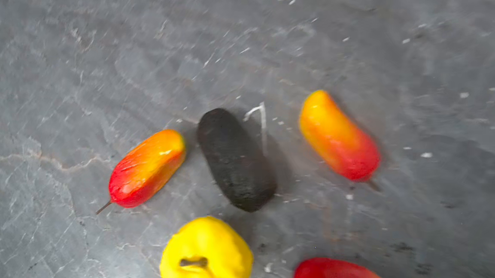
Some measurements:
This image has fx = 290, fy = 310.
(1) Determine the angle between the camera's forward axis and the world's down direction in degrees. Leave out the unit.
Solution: 23
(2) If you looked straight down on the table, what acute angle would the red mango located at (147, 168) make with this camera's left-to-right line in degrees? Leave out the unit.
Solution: 43
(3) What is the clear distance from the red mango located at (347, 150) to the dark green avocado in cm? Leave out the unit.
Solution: 4
